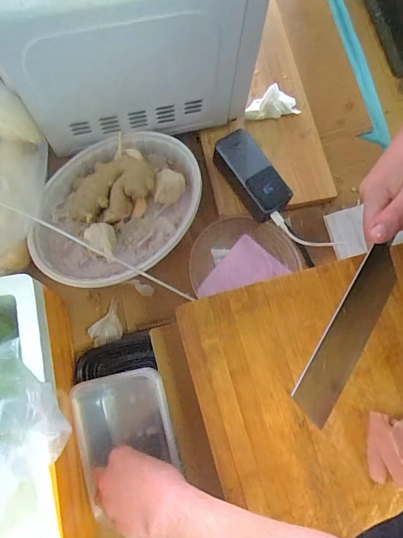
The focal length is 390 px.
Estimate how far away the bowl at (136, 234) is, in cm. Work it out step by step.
Edge pixels: (40, 209), (197, 209)
Actual size ~ 22.6 cm
Size in the image = 197 - 40 = 157 px
Distance = focal length * actual size / size in the image = 390 * 22.6 / 157 = 56.1 cm
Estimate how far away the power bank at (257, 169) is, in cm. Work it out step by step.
Edge pixels: (224, 136), (280, 212)
Actual size ~ 13.9 cm
Size in the image = sqrt((280 - 224)**2 + (212 - 136)**2) = 94 px
Distance = focal length * actual size / size in the image = 390 * 13.9 / 94 = 57.7 cm
